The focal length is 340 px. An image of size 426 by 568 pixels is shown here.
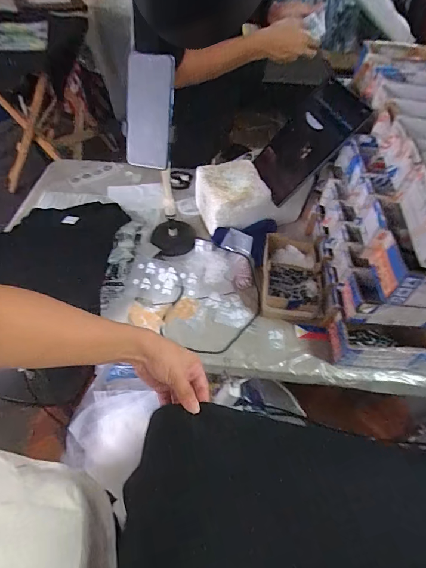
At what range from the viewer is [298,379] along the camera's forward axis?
0.627m

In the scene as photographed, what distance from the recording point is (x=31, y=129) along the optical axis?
204.3 centimetres

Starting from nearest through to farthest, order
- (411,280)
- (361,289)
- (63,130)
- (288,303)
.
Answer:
1. (411,280)
2. (361,289)
3. (288,303)
4. (63,130)

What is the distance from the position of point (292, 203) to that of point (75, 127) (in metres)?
2.358

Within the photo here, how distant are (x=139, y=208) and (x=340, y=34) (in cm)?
163.4

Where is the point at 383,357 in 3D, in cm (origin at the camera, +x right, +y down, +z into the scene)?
(30.2, 12.9, 59.5)

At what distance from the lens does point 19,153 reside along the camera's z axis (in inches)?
83.76

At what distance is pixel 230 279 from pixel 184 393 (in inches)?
13.13

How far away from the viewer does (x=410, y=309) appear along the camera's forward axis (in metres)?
0.527

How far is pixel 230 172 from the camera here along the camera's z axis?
2.573 feet

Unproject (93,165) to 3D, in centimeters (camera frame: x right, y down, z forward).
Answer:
(-35.5, -35.3, 100.6)

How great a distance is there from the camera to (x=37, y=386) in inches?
51.81

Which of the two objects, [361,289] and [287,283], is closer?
[361,289]

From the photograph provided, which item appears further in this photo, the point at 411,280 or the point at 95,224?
the point at 95,224

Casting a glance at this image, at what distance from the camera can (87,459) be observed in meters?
0.841

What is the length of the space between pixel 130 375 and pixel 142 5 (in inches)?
28.73

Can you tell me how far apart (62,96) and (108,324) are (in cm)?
252.3

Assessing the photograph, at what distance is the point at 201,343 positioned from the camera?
0.642 metres

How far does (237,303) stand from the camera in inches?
28.07

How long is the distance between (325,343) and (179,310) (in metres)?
0.295

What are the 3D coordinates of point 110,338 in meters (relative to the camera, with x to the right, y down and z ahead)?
(-0.133, 0.070, 0.435)

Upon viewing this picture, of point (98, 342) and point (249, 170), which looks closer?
point (98, 342)

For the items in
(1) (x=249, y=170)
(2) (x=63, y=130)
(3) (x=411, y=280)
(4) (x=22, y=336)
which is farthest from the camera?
(2) (x=63, y=130)
